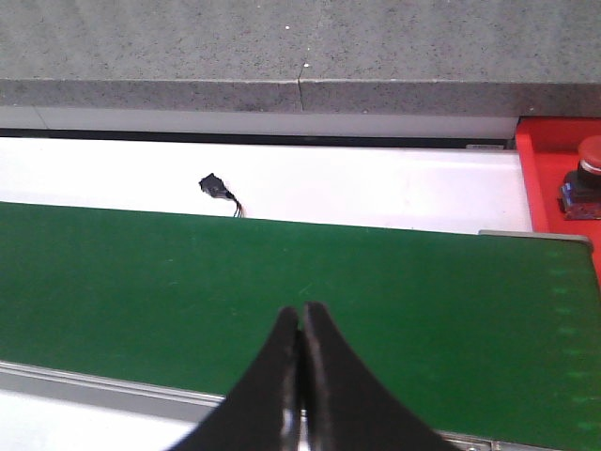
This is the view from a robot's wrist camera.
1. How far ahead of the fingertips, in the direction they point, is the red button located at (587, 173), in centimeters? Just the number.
28.6
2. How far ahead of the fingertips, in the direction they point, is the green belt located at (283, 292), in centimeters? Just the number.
20.4
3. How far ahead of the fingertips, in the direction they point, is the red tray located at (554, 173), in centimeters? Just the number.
36.0
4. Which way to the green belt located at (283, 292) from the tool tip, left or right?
left
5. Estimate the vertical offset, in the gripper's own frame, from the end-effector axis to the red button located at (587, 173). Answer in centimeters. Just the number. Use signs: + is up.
-3.5
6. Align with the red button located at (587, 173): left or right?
right
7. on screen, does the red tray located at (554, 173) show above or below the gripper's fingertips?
Above.
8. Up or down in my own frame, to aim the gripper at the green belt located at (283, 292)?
down
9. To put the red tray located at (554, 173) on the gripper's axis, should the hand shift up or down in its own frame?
down
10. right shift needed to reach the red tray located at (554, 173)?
Yes.
